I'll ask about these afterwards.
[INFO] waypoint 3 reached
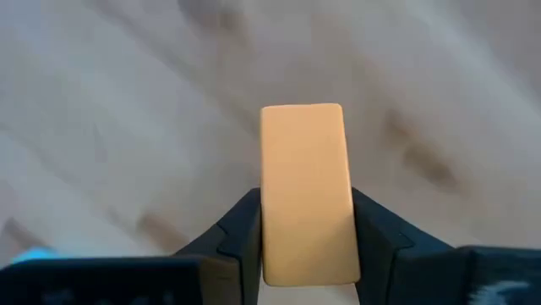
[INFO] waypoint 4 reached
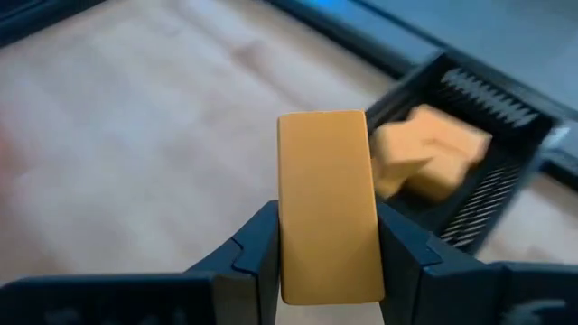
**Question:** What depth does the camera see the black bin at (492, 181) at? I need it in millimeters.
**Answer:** about 248 mm

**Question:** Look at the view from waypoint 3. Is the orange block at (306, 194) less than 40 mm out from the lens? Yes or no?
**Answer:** no

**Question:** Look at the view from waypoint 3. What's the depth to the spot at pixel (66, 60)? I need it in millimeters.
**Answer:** about 132 mm

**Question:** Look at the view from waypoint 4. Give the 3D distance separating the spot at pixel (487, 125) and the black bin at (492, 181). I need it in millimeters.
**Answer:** about 55 mm

